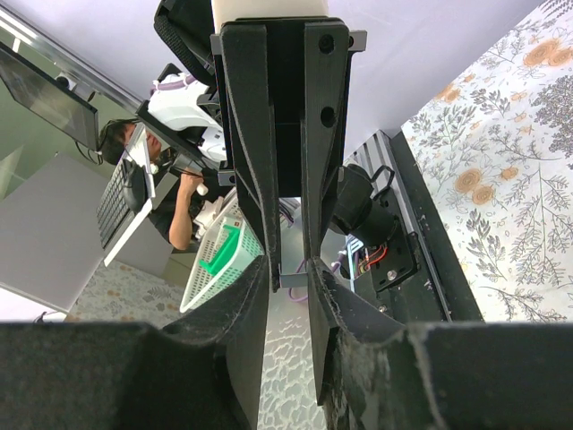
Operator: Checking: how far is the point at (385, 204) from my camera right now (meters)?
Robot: ~0.590m
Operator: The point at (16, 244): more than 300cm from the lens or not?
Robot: No
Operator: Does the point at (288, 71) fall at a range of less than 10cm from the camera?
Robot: No
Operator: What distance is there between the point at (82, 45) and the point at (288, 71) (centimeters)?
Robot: ~70.4cm
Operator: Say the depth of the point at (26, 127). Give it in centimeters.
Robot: ~160.6cm
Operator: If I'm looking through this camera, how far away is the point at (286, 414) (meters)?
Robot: ~0.512m
